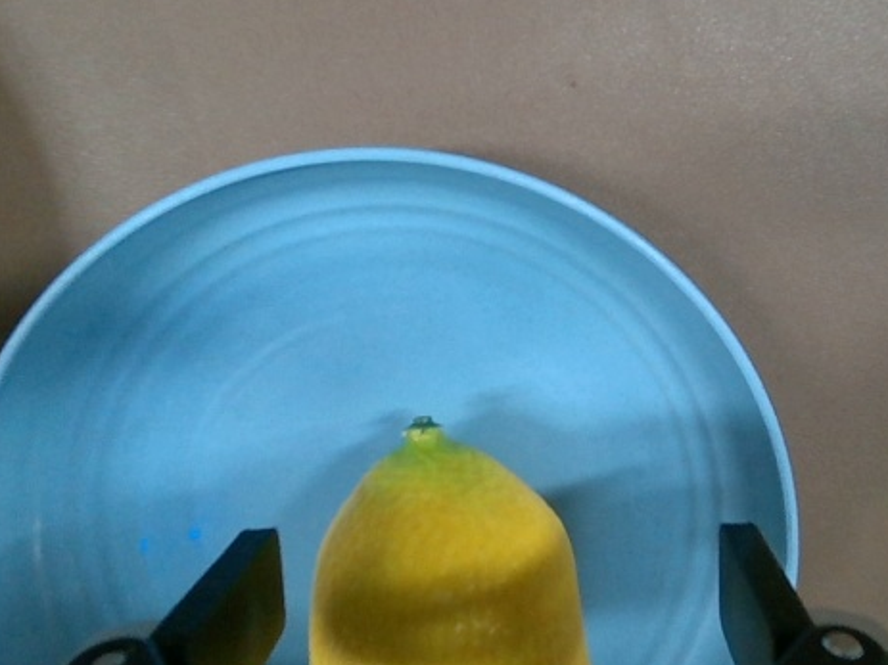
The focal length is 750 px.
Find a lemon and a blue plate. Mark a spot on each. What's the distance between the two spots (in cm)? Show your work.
Lemon: pixel (447, 589), depth ≈ 14.4 cm
Blue plate: pixel (568, 319), depth ≈ 18.5 cm
Difference in the image plane ≈ 5.6 cm
Depth difference = 18.5 - 14.4 = 4.1 cm
Total distance = sqrt(difference in the image plane^2 + depth difference^2) = sqrt(5.6^2 + 4.1^2) = 6.9 cm
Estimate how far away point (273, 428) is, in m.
0.19
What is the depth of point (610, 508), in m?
0.19
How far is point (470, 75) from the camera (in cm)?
18.8
